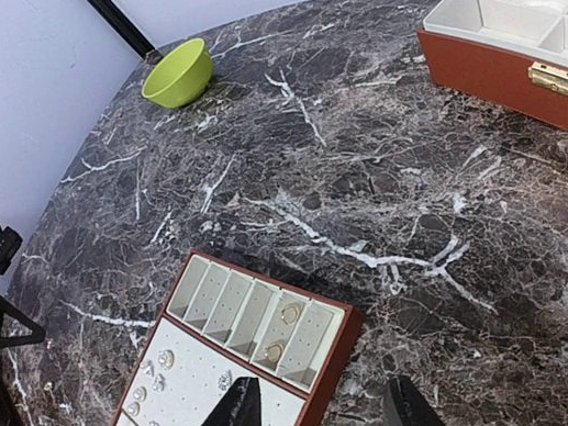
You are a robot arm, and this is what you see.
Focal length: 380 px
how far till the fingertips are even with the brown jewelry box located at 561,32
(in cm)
Estimated 21.2 cm.

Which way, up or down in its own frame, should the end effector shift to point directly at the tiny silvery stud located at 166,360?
In the end effector's frame, pointing straight at the tiny silvery stud located at 166,360 requires the gripper to move down.

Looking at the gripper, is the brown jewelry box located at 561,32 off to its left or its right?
I'd say right.

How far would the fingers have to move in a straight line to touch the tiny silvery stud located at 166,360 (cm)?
About 20.2 cm from the tiny silvery stud located at 166,360.

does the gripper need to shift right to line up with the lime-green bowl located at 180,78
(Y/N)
N

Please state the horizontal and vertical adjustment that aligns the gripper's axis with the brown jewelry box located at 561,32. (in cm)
To line the gripper up with the brown jewelry box located at 561,32 in its own frame, it should move 19.2 cm right and 10.8 cm up.

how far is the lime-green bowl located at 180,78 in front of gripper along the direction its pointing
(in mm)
395 mm.

